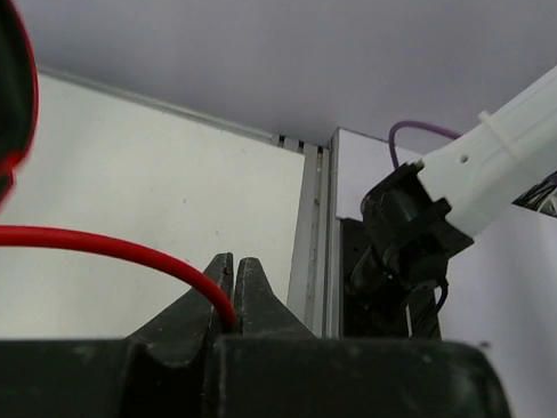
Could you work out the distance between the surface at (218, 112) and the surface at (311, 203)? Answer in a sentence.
From the surface at (218, 112) to the surface at (311, 203) it is 21.4 cm.
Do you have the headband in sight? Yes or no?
yes
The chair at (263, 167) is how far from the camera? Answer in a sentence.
I'd need a view that shows the chair, and this one doesn't.
